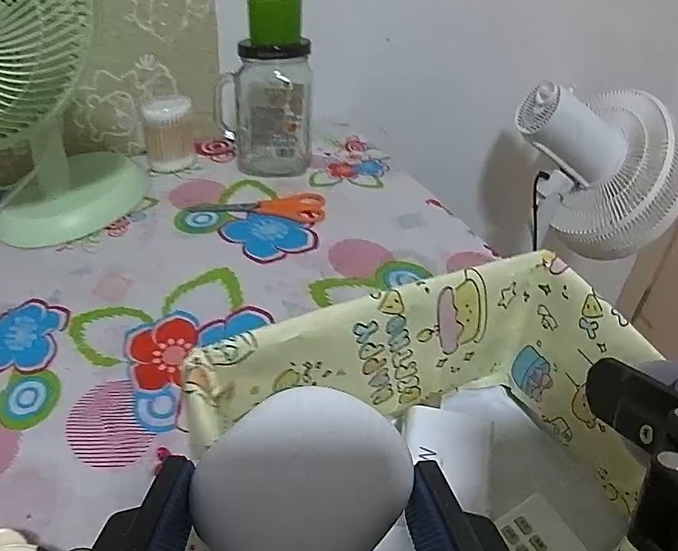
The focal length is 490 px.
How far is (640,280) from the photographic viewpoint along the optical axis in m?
1.160

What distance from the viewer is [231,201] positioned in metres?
0.465

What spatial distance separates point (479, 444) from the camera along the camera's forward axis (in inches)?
8.73

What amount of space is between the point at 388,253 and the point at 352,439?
0.999ft

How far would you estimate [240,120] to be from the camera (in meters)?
0.476

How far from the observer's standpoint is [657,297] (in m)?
1.114

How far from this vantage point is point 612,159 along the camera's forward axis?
0.627m

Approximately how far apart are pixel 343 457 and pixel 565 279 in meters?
0.180

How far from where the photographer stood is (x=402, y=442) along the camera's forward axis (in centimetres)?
11.3

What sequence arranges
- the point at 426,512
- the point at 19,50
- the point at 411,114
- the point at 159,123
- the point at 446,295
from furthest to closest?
the point at 411,114
the point at 159,123
the point at 19,50
the point at 446,295
the point at 426,512

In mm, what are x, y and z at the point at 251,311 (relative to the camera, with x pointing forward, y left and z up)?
(340, 61, -25)

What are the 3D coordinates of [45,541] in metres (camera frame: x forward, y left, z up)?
(0.191, 0.149, -0.133)

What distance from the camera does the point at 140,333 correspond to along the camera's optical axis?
0.316 m

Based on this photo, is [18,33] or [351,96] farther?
[351,96]

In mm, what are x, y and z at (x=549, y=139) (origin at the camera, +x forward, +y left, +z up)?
(621, -292, 195)

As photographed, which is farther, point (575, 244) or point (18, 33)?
point (575, 244)

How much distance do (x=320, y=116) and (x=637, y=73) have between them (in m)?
0.690

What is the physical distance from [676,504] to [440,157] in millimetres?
744

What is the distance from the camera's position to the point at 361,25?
588mm

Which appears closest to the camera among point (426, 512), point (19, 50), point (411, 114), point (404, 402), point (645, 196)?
point (426, 512)

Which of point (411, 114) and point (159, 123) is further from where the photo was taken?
point (411, 114)

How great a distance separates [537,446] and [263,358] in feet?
0.566

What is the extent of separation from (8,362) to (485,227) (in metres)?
0.817
